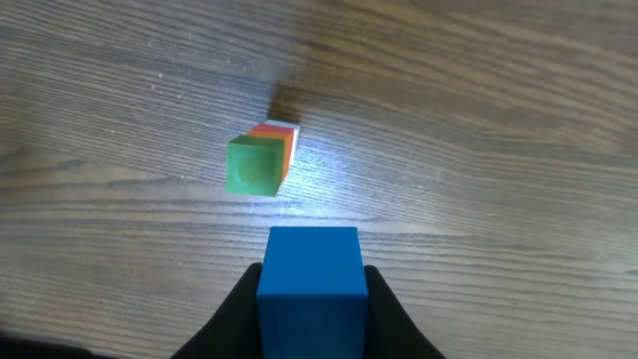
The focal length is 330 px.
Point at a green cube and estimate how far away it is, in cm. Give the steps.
Position in the image: (255, 153)
Opposite edges: (226, 163), (282, 167)
Size in pixels = sqrt((282 - 226)^2 + (167 - 163)^2) = 56 px
Actual size: about 2.7 cm
Depth = focal length * actual size / size in pixels = 330 * 2.7 / 56 = 15.9 cm
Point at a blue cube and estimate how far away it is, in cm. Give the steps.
Position in the image: (313, 289)
Opposite edges: (257, 293), (367, 293)
Size in pixels = 367 - 257 = 110 px
Actual size: about 2.5 cm
Depth = focal length * actual size / size in pixels = 330 * 2.5 / 110 = 7.5 cm
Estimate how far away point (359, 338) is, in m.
0.080
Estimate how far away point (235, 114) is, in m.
0.258
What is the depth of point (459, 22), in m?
0.239
